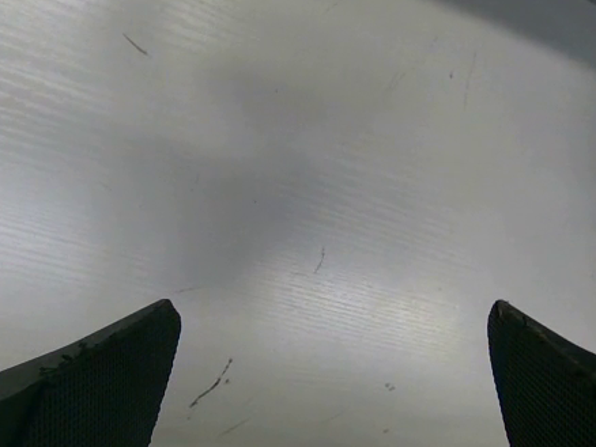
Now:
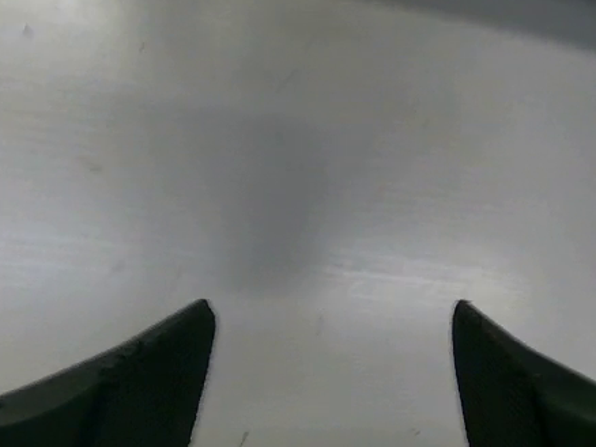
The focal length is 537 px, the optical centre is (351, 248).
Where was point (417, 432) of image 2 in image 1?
[390, 388]
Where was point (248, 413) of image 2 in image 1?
[236, 340]
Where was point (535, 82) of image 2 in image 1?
[545, 59]
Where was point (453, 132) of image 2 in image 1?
[469, 92]
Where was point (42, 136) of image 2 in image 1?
[96, 12]
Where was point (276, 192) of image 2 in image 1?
[304, 116]
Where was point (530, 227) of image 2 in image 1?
[520, 198]
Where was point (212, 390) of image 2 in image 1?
[207, 309]
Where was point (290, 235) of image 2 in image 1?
[309, 162]
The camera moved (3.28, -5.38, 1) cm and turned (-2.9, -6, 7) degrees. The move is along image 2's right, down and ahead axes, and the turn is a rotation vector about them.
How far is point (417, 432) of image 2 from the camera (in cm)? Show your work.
In image 1: (390, 388)
Lens distortion: small
With the camera's turn undone = (390, 388) rotated by (2.9, 6, -7) degrees = (462, 352)
Shift in y = 352 - 432 = -80 px
Pixels from centre = 352 - 248 = 104 px
Depth = (focal length * move down - pixels from centre * move ahead) / shift = (537 * (-5.38) - 104 * 1) / (-80) = (-2889.06 - 104) / (-80) = -2993.06 / (-80) = 37.4 cm
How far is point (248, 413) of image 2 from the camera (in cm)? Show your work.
In image 1: (236, 340)
Lens distortion: small
With the camera's turn undone = (236, 340) rotated by (2.9, 6, -7) degrees = (304, 321)
Shift in y = 321 - 413 = -92 px
Pixels from centre = 321 - 248 = 73 px
Depth = (focal length * move down - pixels from centre * move ahead) / shift = (537 * (-5.38) - 73 * 1) / (-92) = (-2889.06 - 73) / (-92) = -2962.06 / (-92) = 32.2 cm
